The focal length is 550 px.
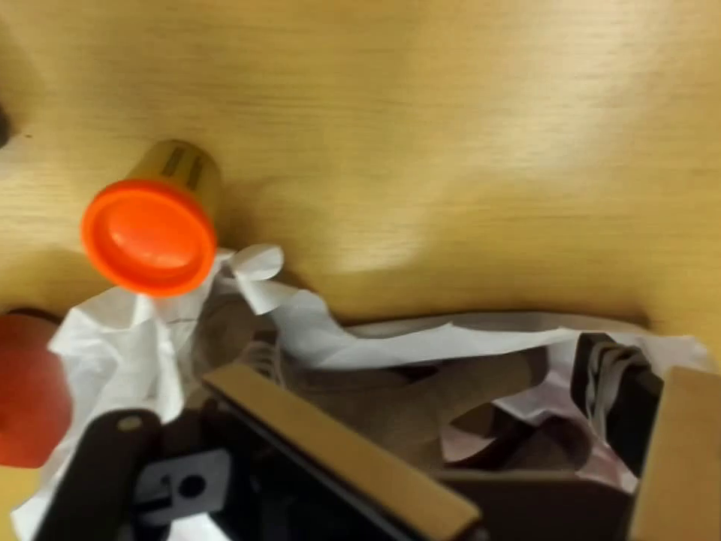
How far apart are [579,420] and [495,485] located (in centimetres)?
24.8

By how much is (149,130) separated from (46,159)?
54 millimetres

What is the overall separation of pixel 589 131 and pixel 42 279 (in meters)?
0.284

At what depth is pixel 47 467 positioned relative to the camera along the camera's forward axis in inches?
10.92

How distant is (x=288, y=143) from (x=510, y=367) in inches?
6.45

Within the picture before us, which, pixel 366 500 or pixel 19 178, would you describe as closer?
pixel 366 500

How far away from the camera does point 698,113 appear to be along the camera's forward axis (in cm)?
24.2

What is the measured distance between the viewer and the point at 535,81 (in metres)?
0.232

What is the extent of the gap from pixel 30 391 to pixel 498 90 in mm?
259

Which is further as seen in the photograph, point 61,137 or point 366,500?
point 61,137

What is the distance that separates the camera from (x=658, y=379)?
0.135 m

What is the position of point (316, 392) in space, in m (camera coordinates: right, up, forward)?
(-0.023, -0.062, 0.279)

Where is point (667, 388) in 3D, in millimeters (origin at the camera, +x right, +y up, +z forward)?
(63, -24, 119)

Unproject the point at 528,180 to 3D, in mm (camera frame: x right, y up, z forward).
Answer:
(77, 41, 260)

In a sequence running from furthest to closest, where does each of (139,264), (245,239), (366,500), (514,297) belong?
(514,297)
(245,239)
(139,264)
(366,500)

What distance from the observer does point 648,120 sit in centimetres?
24.4

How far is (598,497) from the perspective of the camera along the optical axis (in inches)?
3.65

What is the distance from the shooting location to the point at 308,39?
219 millimetres

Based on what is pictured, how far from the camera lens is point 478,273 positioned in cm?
29.4

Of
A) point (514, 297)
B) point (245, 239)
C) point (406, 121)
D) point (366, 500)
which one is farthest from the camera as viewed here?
point (514, 297)

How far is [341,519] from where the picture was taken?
0.265 feet

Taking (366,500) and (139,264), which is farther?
(139,264)

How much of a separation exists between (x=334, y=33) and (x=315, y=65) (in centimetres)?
1.5
